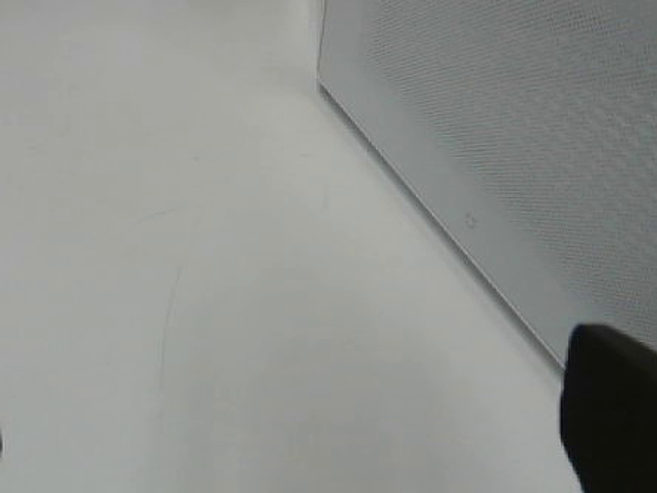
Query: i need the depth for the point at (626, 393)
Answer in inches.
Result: 4.2 inches.
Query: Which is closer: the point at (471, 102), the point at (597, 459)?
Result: The point at (597, 459).
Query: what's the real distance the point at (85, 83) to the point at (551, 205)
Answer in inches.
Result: 13.6 inches.
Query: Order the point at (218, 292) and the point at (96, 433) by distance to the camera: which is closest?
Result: The point at (96, 433).
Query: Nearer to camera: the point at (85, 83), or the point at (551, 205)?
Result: The point at (551, 205).
